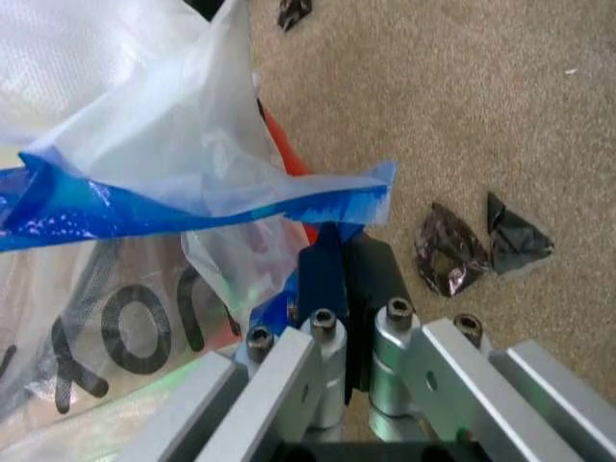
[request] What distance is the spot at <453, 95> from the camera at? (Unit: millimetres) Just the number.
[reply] 342
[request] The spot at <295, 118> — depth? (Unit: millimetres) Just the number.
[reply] 426
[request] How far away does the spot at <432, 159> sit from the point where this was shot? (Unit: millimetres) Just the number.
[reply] 340
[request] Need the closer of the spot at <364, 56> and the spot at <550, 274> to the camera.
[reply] spot at <550, 274>
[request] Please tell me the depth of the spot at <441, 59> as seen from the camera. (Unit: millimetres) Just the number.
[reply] 354
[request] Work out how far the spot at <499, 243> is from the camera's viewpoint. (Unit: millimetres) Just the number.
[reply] 299
